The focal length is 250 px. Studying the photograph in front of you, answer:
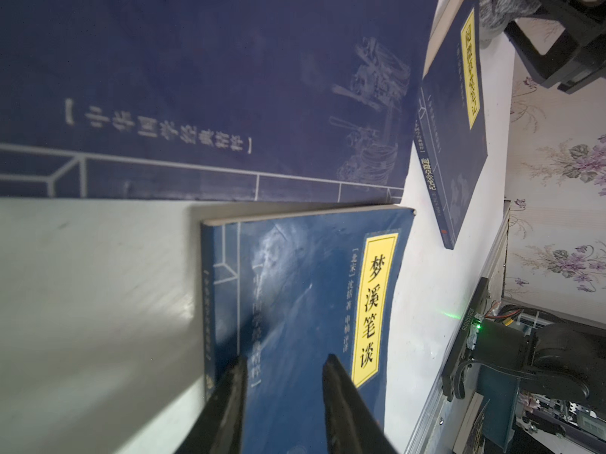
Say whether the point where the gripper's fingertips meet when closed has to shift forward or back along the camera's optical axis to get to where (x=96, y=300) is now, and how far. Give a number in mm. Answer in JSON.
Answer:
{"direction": "back", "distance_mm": 30}

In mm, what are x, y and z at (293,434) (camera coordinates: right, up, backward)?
(-5, -97, -128)

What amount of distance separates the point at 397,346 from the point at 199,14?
0.830 ft

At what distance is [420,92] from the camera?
174 mm

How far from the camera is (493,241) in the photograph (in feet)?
1.74

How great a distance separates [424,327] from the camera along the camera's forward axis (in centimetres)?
28.2

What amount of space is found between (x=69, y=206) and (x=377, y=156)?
0.428 ft

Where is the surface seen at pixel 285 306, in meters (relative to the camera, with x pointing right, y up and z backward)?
(-0.008, -0.032, -0.108)

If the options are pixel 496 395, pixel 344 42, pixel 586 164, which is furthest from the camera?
pixel 496 395

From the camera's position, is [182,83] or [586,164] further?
[586,164]

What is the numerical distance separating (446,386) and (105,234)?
45.9 centimetres

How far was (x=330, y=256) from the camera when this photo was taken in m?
0.12

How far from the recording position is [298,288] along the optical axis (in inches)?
4.41

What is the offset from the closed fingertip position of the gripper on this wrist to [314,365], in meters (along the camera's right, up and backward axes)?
(0.011, -0.016, -0.035)

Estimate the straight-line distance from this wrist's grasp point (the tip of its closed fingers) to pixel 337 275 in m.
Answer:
0.05

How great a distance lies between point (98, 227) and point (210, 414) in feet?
0.18

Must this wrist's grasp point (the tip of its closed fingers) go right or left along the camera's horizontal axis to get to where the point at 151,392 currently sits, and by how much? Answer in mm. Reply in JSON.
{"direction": "left", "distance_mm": 44}

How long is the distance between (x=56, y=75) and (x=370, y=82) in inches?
4.56

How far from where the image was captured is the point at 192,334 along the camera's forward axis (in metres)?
0.09

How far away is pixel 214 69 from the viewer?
6.9 cm

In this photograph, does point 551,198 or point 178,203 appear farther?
point 551,198

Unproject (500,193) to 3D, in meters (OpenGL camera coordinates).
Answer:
(0.374, 0.060, -0.509)

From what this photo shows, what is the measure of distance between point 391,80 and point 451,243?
0.20 metres

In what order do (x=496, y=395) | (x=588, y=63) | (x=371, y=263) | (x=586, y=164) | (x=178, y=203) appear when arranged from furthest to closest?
(x=496, y=395) > (x=586, y=164) > (x=588, y=63) > (x=371, y=263) > (x=178, y=203)

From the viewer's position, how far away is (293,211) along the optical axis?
111 millimetres

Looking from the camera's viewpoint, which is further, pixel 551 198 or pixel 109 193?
pixel 551 198

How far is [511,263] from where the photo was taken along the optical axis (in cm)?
69.4
